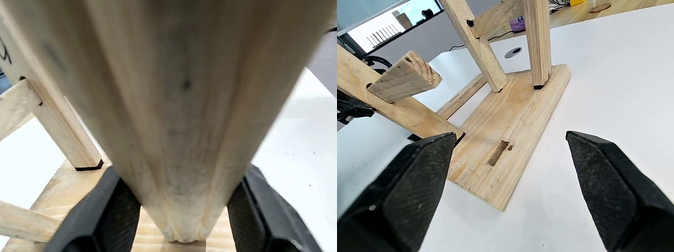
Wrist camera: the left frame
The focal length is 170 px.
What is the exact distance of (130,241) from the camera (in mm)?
69

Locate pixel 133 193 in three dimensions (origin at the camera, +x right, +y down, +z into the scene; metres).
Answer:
(-0.014, 0.028, 0.071)

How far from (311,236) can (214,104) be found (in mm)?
52

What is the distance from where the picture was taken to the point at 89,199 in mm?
60

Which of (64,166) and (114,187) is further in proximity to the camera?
(64,166)

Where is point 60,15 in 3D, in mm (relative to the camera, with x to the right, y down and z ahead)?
(-18, -18, 32)

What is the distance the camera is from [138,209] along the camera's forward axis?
0.249 feet

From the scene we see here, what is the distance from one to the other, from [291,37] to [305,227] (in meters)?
0.056

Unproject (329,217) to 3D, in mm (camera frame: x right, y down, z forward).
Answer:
(155, 87, 151)

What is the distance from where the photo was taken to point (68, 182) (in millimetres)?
203

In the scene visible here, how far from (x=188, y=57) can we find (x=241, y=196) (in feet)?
0.175

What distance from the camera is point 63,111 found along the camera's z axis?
186 millimetres

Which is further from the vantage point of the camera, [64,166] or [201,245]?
[64,166]

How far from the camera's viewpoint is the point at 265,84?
0.125 ft

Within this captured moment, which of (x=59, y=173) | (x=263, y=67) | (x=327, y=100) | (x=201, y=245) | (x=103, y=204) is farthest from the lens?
(x=327, y=100)

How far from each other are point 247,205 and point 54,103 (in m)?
0.189

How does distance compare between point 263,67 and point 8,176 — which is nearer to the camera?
point 263,67

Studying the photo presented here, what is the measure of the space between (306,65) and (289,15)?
0.012 m

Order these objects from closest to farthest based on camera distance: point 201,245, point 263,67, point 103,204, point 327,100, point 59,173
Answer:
1. point 263,67
2. point 103,204
3. point 201,245
4. point 59,173
5. point 327,100

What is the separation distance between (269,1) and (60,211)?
215 mm

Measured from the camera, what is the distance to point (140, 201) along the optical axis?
0.244 ft

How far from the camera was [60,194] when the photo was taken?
190 mm

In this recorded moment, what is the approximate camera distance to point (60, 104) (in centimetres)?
18.2
